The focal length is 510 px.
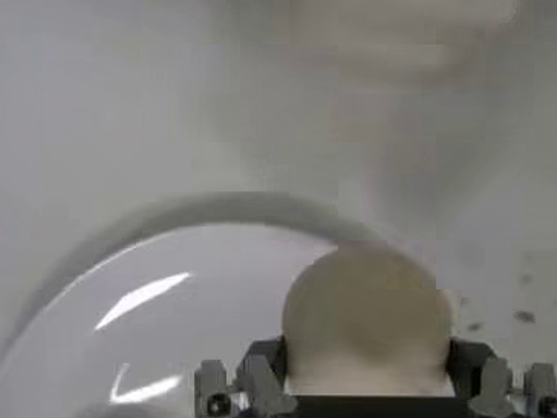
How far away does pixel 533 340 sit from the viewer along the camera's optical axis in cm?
36.7

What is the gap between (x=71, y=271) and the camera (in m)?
0.37

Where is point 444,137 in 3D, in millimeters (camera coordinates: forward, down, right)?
(386, -56, 130)

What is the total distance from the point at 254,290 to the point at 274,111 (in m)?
0.13

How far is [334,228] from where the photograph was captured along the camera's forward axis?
0.37 m

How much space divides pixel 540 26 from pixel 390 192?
0.19 metres

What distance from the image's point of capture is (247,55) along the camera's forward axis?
389 mm

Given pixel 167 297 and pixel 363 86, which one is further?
pixel 363 86

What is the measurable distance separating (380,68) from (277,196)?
0.13 meters

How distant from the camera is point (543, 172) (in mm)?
384

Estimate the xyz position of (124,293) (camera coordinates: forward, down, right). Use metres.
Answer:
(0.348, 0.056, -0.100)

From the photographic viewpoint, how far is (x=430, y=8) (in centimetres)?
19.9

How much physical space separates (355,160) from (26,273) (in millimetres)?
242

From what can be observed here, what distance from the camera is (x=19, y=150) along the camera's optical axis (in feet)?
1.24

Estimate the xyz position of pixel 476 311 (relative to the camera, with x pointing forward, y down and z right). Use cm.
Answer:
(36.9, 7.8, 15.2)

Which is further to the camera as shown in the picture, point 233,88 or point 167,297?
point 233,88

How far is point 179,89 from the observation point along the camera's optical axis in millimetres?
384

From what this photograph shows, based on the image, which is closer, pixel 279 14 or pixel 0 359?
pixel 0 359

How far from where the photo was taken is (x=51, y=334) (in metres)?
0.34

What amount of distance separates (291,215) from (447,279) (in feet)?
0.42

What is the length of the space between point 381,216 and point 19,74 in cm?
27.6
